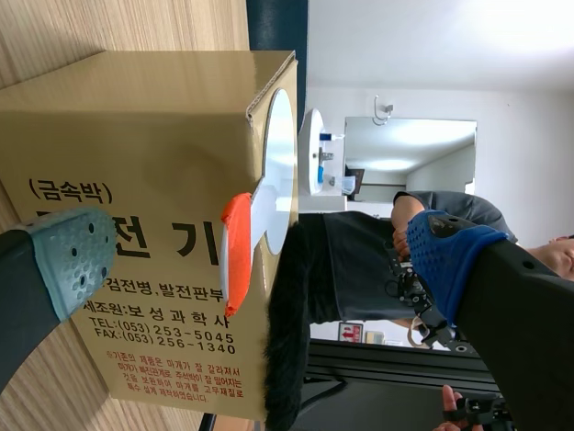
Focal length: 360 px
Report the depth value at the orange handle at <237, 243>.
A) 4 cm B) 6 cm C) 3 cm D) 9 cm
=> D)
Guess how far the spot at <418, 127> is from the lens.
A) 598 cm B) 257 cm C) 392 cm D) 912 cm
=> B)
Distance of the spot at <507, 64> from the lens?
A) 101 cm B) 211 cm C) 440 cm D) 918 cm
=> B)
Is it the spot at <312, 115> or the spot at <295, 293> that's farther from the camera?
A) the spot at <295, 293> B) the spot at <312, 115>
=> B)
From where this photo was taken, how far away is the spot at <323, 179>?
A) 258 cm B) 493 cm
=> A)
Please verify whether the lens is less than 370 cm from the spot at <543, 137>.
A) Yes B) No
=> A)
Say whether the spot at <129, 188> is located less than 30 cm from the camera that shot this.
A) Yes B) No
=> A)
